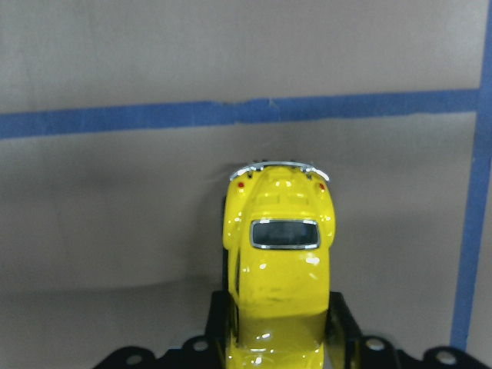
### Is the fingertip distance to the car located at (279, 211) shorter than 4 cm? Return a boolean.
false

